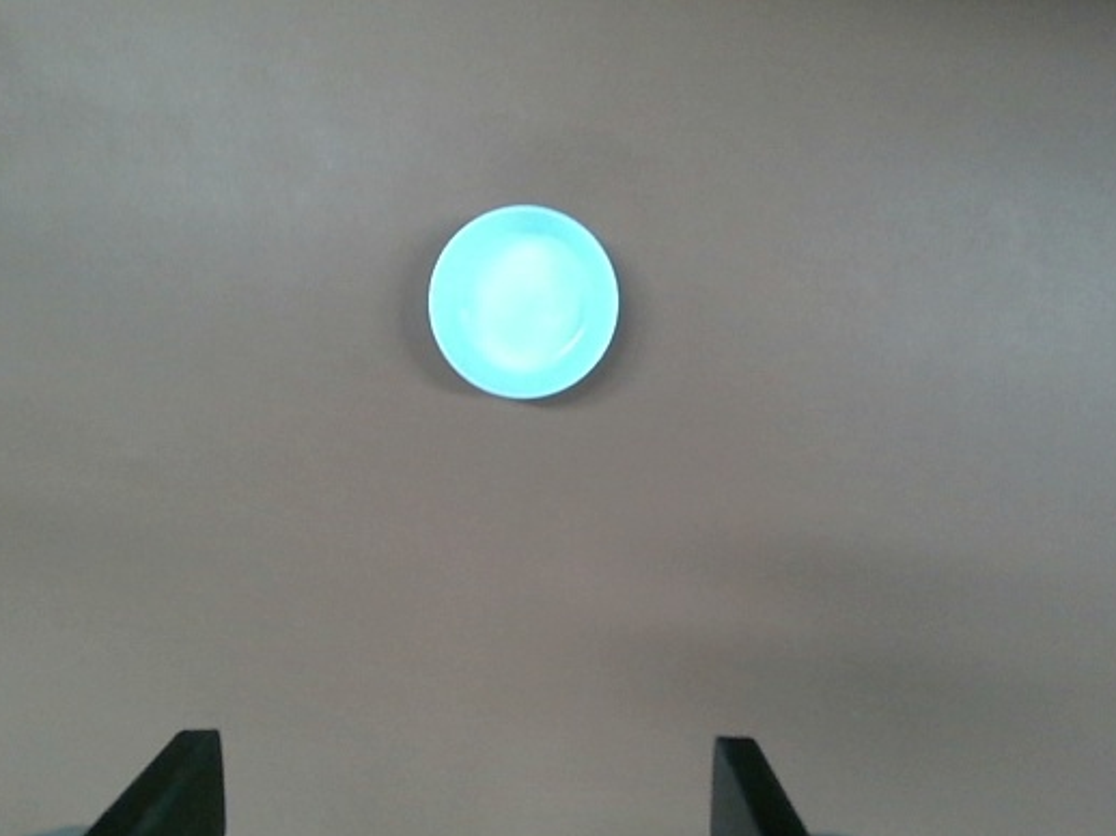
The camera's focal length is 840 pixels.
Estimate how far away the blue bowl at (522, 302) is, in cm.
53.7
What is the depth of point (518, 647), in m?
0.61
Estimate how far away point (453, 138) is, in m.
0.56
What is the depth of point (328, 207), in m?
0.56
